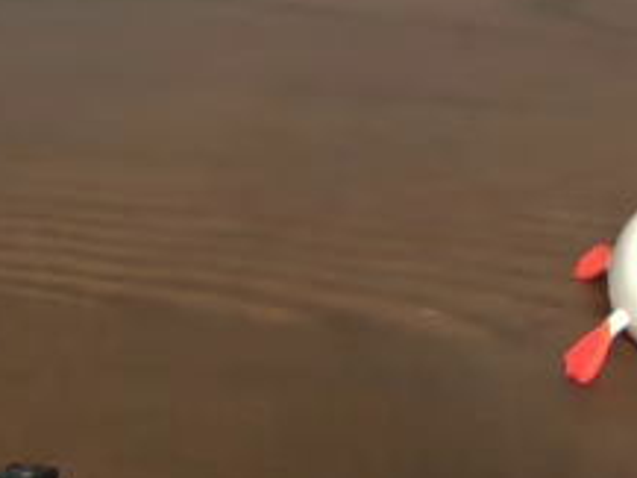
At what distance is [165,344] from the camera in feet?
1.122

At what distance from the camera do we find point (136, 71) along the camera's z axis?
0.487 meters

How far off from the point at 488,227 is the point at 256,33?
0.197 m

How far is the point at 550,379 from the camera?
12.11 inches

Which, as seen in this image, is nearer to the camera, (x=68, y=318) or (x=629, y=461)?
(x=629, y=461)

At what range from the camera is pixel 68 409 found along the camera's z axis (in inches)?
12.83

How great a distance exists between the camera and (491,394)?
0.307 m

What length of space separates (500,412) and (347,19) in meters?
0.273

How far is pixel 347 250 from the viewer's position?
368mm

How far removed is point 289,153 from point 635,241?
0.171 meters

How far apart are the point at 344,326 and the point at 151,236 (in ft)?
0.308

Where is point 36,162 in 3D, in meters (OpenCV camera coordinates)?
(-0.117, -0.033, 0.435)

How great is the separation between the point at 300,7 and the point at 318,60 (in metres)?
0.057

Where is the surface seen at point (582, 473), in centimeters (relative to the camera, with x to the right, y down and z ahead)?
(7.9, 7.0, 27.9)

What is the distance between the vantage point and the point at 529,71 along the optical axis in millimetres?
450

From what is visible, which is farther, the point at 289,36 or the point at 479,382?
the point at 289,36

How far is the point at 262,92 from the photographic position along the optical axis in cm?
45.9

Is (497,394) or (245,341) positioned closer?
(497,394)

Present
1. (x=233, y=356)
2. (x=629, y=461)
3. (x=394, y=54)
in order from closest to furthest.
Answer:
(x=629, y=461), (x=233, y=356), (x=394, y=54)

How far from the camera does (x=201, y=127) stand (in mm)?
443

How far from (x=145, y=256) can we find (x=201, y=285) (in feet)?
0.098

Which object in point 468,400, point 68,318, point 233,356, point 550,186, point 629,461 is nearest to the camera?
point 629,461

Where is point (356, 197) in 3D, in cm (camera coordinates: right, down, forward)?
(1.7, -1.7, 39.1)
